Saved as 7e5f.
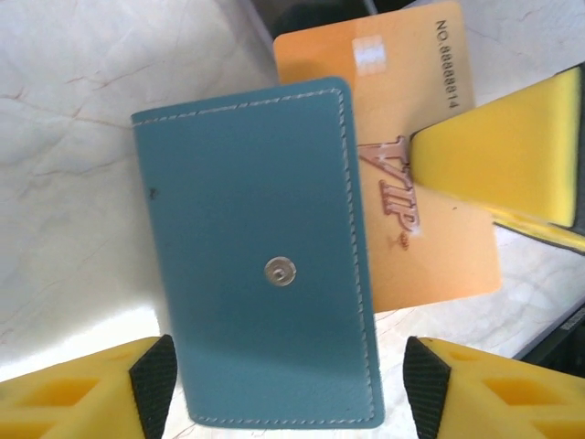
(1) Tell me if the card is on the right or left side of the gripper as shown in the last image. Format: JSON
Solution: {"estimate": "right"}
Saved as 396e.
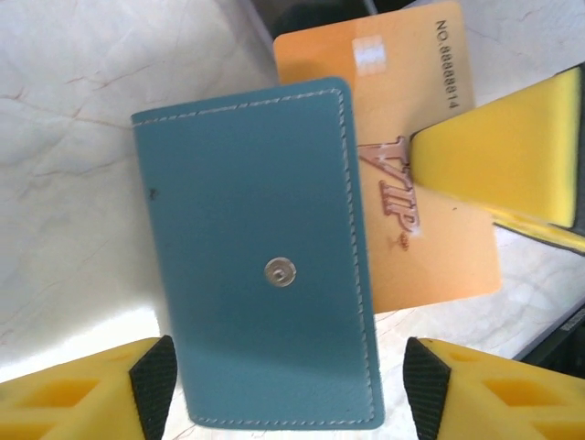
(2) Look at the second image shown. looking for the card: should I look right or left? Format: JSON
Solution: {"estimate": "right"}
